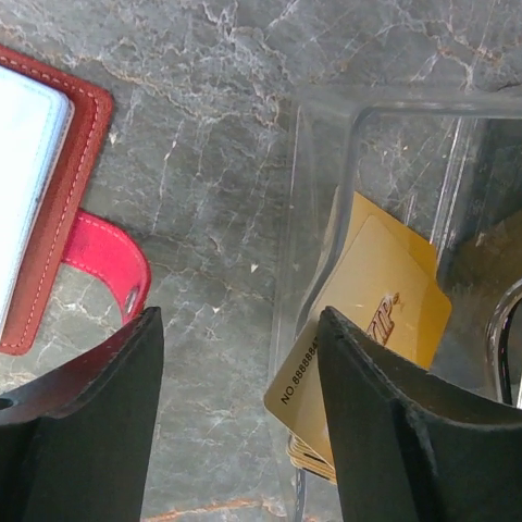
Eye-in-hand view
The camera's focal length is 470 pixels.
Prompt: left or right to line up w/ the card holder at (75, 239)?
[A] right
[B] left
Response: [B] left

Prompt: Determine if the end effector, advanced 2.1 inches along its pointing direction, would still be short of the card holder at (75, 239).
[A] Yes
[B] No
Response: [B] No

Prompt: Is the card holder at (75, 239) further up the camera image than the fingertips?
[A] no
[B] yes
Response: [B] yes

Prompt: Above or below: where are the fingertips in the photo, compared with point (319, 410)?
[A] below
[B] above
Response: [B] above

